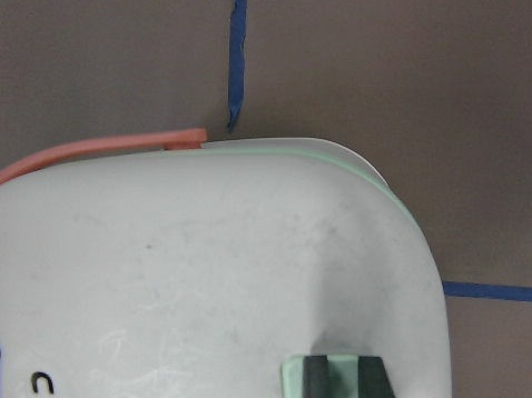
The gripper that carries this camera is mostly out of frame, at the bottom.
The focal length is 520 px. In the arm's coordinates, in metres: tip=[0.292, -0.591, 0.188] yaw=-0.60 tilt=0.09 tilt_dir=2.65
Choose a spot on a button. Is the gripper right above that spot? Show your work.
Button: pixel (292, 377)
Going straight down, the gripper lands at: (343, 388)
Error right in the picture ≈ -0.016 m
Error up in the picture ≈ 0.004 m
Picture right, in the arm's axes = (cos(yaw), sin(yaw)) = (cos(-0.60), sin(-0.60)) = (0.825, -0.565)
Picture up, in the arm's axes = (-sin(yaw), cos(yaw)) = (0.565, 0.825)
Move = error right × picture right + error up × picture up = -0.016 × (0.825, -0.565) + 0.004 × (0.565, 0.825) = (-0.011, 0.012) m
Target = tip + move = (0.292, -0.591) + (-0.011, 0.012) = (0.281, -0.579) m
Length of the move = √((-0.011)² + 0.012²) = 0.016 m
Lined up (within 0.02 m)? 0.016 < 0.02, so yes
